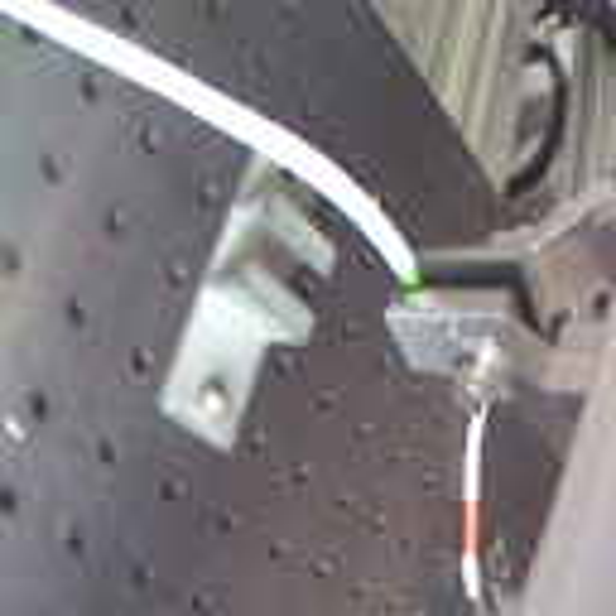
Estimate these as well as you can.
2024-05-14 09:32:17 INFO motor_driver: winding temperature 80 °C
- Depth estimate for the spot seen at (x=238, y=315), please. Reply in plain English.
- It's 0.175 m away.
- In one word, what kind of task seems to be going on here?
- Cabling
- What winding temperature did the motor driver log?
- The motor driver logged a winding temperature of 80 °C.
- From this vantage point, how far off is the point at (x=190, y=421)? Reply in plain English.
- 0.169 m from the camera.
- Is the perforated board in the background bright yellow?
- No, it's dark grey.
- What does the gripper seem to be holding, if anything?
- The end of a white cable.
